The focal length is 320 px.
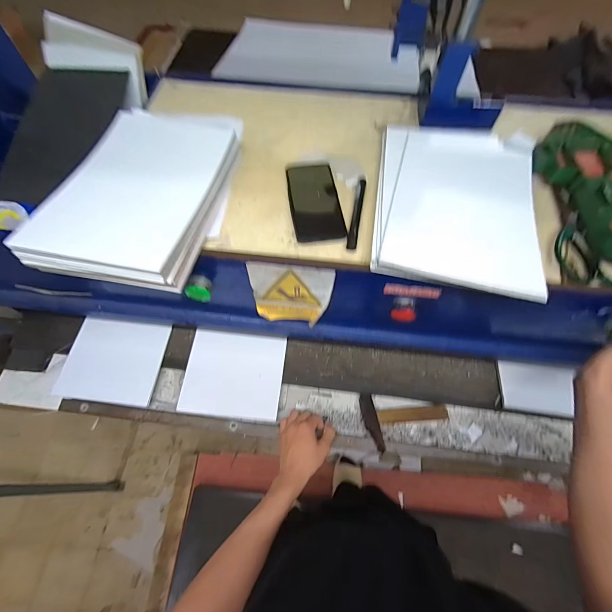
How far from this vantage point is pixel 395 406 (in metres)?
0.66

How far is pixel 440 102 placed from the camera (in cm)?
55.1

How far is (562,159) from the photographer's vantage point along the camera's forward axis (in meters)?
0.51

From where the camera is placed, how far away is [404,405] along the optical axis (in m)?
0.66

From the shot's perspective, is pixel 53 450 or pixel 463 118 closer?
pixel 463 118

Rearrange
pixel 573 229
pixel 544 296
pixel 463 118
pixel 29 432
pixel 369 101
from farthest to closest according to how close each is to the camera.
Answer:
pixel 29 432 → pixel 369 101 → pixel 463 118 → pixel 573 229 → pixel 544 296

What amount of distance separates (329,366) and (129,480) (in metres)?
1.32

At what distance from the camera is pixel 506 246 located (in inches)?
16.61

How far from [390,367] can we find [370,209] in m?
0.35

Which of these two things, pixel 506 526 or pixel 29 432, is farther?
pixel 29 432

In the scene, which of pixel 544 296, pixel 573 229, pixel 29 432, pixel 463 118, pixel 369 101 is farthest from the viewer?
pixel 29 432

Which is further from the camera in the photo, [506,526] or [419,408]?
[506,526]

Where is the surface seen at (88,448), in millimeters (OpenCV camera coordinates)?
(-1054, 690, 1547)

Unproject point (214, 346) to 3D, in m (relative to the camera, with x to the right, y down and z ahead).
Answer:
(-0.199, 0.087, 0.692)

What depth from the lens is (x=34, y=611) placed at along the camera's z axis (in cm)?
119.8

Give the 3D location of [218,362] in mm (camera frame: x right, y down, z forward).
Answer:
(-187, 121, 683)

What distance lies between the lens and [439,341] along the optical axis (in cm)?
59.4

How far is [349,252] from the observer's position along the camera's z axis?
0.46m

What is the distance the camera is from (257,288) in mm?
509

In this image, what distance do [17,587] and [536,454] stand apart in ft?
6.08

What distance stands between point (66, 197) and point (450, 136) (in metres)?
0.61

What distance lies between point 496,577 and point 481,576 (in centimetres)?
5.2

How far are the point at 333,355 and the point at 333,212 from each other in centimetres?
32.1
